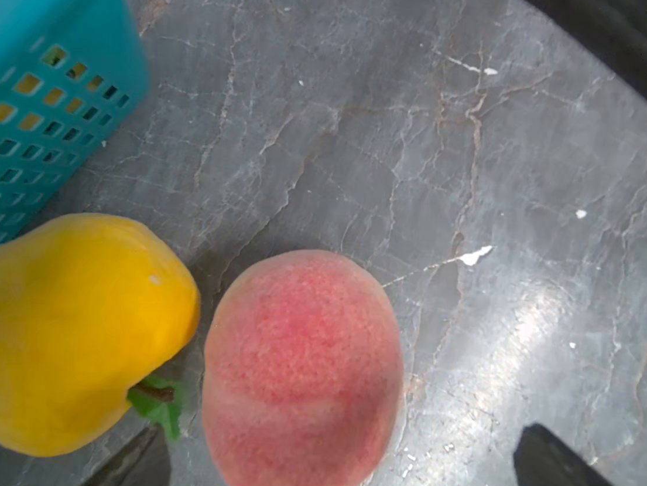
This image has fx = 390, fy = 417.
Centering the claw on the teal perforated plastic basket at (14, 95) means moving it 9 cm left and 7 cm up.
For the fingertips to be even with the teal perforated plastic basket at (14, 95), the arm must advance 5 cm.
